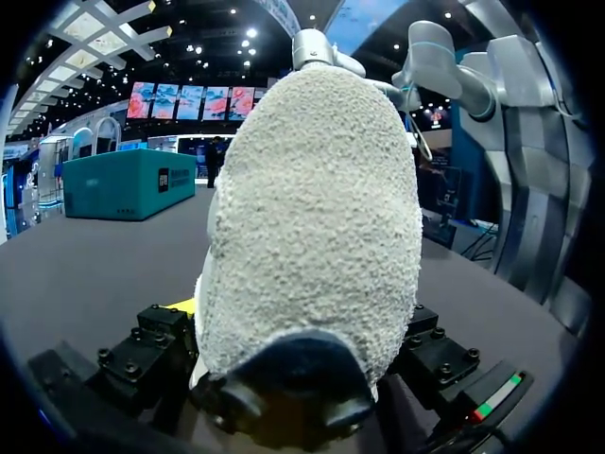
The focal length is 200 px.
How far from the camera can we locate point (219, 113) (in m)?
4.792

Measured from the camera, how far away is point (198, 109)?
4.541 meters

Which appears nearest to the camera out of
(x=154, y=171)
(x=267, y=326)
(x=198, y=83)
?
(x=267, y=326)

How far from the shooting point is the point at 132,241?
216 mm

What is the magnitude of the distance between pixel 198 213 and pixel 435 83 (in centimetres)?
63.7

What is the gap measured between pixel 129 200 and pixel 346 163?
1.341 feet

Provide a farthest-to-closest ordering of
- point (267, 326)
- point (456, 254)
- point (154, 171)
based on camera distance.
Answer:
point (154, 171)
point (456, 254)
point (267, 326)

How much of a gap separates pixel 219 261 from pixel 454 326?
0.619ft

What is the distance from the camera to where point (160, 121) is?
426.3 centimetres

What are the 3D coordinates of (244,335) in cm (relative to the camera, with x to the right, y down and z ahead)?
(-1.3, 2.7, 4.4)

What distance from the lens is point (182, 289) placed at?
0.147 metres

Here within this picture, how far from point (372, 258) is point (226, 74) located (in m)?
6.560

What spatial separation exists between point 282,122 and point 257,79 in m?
6.462

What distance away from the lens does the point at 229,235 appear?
0.047 metres

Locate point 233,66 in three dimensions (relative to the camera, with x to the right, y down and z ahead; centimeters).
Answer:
(-187.1, -473.3, 430.7)

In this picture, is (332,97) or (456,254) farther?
(456,254)

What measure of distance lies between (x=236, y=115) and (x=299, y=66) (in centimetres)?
572.1

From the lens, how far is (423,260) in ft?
0.869

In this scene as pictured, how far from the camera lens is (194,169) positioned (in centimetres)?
60.2

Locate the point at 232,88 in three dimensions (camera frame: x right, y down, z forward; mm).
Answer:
(-1867, -4020, 4606)

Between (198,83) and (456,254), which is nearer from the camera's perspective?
(456,254)

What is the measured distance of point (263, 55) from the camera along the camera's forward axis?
4345 millimetres
